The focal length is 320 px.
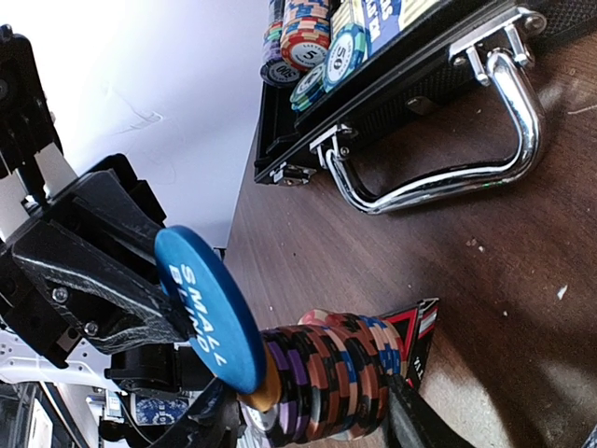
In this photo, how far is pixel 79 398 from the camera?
276.6 centimetres

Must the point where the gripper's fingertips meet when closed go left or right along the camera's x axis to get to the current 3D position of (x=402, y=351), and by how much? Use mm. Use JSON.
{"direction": "right", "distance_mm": 37}

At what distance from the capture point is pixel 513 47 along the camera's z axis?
0.064m

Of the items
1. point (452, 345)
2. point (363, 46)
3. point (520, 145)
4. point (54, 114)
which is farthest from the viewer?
point (54, 114)

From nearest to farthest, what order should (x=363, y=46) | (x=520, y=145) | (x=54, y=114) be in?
1. (x=520, y=145)
2. (x=363, y=46)
3. (x=54, y=114)

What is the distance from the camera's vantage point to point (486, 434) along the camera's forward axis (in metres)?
0.080

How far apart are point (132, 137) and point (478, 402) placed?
480 mm

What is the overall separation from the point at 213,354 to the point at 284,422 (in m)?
0.031

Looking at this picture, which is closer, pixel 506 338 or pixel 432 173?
pixel 506 338

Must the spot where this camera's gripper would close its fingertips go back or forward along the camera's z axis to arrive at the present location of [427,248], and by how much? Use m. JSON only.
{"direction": "forward", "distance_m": 0.031}

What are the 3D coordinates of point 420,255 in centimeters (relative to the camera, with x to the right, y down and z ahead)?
(4.9, 1.4, 12.6)

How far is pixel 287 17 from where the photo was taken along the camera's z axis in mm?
182

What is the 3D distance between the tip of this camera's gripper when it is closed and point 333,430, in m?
0.017

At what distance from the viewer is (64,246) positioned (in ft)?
0.293

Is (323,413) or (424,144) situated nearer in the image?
(323,413)

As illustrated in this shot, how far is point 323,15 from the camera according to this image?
174mm

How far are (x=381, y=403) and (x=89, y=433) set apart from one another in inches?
205.59

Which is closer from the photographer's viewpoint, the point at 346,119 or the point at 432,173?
the point at 432,173

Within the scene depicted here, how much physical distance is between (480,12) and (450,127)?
0.183ft

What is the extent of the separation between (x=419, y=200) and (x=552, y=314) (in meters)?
0.067

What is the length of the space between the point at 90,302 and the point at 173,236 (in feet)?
0.247

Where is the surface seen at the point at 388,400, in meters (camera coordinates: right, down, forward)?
(0.027, 0.058, 0.088)

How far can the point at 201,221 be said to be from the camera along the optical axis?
51.2cm

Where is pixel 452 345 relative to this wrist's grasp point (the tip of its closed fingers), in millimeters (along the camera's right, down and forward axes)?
(55, -8, 12)

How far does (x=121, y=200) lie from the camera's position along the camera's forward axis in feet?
0.350

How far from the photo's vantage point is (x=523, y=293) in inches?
3.21

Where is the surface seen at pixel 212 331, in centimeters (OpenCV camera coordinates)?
(-2.3, 2.8, 7.4)
